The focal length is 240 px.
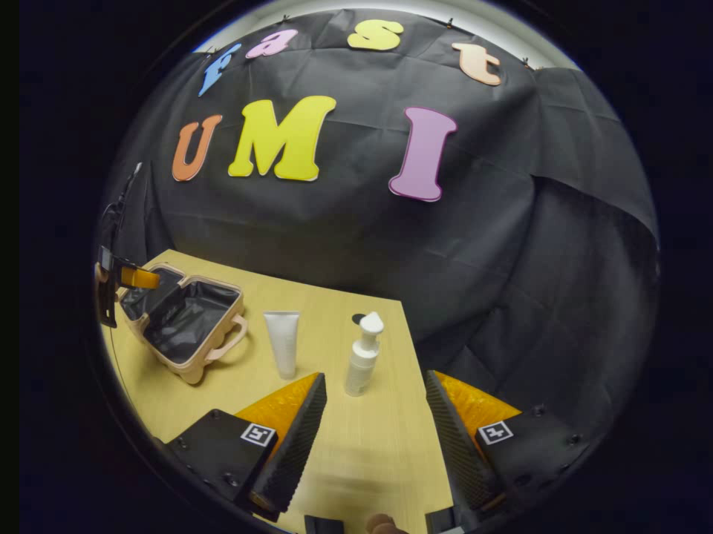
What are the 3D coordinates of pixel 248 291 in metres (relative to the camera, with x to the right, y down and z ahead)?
(-0.338, 0.078, 0.707)

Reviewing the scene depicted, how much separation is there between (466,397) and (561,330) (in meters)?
0.785

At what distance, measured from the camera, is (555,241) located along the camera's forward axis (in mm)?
629

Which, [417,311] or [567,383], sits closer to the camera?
[567,383]

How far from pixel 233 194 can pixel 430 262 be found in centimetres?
71.0

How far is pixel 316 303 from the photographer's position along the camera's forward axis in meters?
0.724

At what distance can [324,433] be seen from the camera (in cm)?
32.3

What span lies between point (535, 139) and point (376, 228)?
0.745m

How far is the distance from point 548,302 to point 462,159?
2.023 feet

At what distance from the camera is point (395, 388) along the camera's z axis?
0.458 metres

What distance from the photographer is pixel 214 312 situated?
52.5 centimetres

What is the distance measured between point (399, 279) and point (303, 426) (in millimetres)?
766

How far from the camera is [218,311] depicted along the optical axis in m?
0.531

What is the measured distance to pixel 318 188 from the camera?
70.7 centimetres

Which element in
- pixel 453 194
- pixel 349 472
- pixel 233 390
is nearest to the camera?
pixel 349 472

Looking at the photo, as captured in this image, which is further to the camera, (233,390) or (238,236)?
(238,236)

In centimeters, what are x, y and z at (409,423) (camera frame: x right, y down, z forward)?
(9.8, 33.7, 36.6)

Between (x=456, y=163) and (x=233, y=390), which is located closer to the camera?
(x=233, y=390)

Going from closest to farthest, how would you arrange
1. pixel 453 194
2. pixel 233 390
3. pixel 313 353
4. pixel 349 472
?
pixel 349 472, pixel 233 390, pixel 313 353, pixel 453 194

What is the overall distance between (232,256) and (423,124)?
2.605ft

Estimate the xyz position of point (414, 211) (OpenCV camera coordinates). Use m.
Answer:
(0.179, -0.202, 0.731)

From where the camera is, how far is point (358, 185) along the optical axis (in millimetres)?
701

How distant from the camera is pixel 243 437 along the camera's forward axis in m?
0.059
